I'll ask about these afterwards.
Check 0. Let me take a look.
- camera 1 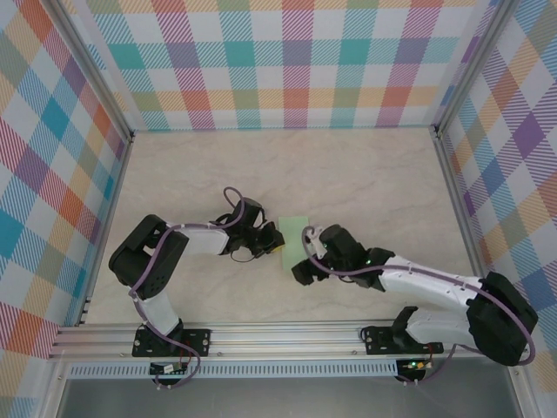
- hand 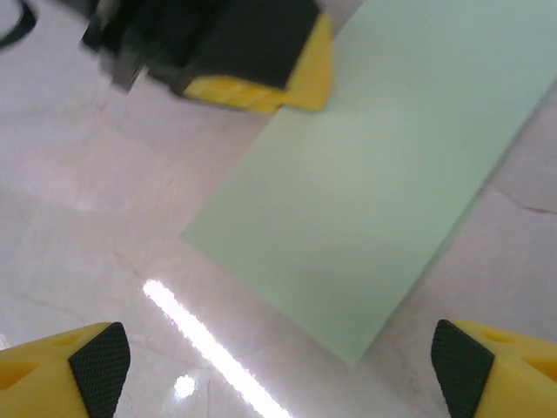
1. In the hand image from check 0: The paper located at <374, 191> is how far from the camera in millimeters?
165 mm
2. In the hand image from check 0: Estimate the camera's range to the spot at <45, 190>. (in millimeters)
217 mm
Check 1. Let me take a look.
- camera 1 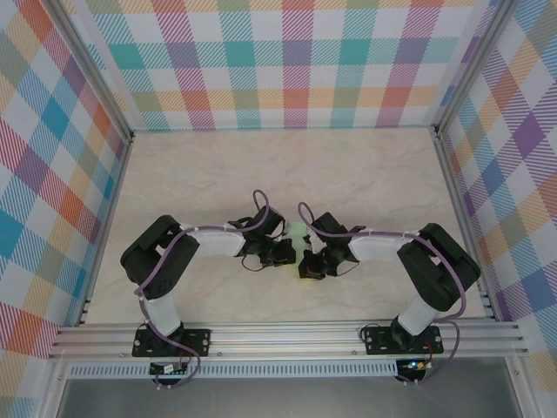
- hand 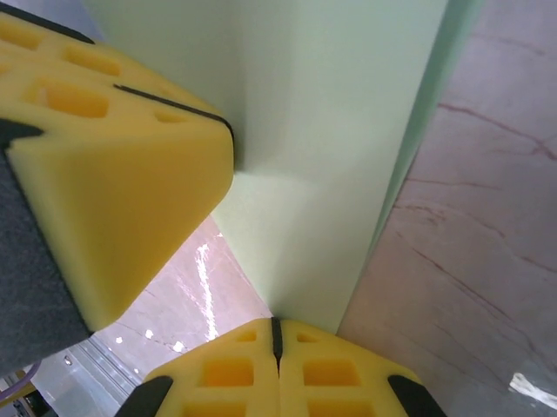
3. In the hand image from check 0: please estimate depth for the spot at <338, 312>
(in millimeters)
157 mm
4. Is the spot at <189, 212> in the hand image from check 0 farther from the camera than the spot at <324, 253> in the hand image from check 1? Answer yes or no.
yes
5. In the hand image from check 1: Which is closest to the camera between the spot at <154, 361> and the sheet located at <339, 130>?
the sheet located at <339, 130>
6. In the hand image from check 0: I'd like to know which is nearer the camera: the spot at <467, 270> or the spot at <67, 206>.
the spot at <467, 270>
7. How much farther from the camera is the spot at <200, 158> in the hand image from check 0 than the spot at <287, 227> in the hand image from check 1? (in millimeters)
118 mm
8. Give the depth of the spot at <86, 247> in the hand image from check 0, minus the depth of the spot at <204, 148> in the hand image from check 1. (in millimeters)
139 mm
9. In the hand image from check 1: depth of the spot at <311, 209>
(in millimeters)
69 mm
